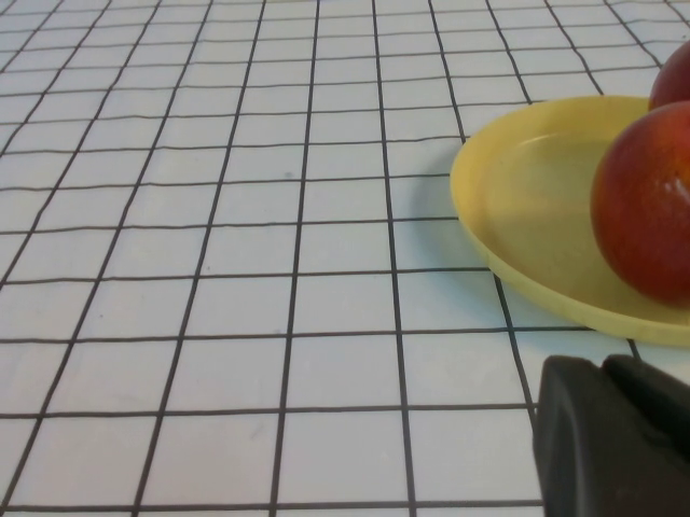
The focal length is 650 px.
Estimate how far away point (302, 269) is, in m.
0.313
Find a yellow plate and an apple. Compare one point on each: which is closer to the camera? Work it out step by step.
Yellow plate: pixel (523, 172), depth ≈ 35.7 cm
Apple: pixel (640, 187), depth ≈ 24.5 cm
Comparison: 24.5 < 35.7
Closer: apple
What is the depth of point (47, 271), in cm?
32.2
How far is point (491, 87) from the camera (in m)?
0.437
